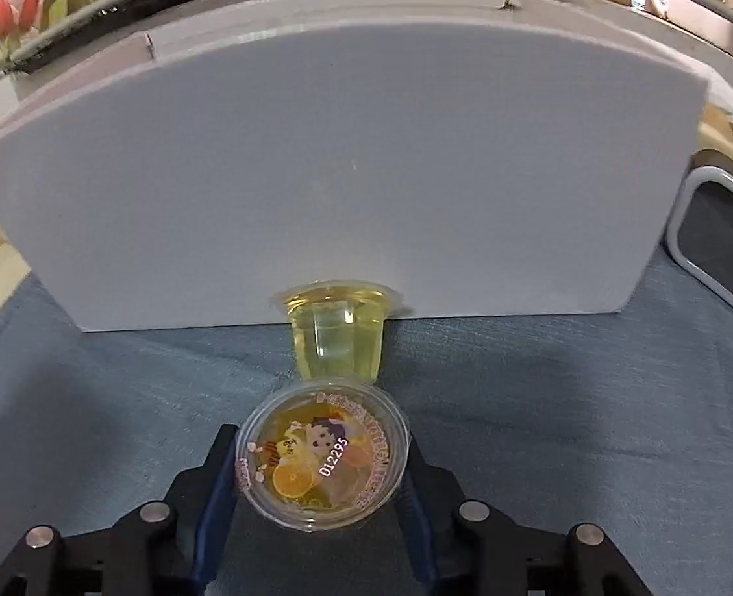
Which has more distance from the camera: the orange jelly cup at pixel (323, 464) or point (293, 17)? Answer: point (293, 17)
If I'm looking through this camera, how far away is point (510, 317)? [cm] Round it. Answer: around 17 centimeters
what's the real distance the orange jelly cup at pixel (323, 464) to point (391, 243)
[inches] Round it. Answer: around 3 inches
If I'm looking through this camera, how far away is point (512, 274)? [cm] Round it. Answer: around 15 centimeters
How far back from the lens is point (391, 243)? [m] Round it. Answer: around 0.14 meters
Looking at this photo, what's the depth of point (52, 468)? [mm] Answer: around 124 millimeters
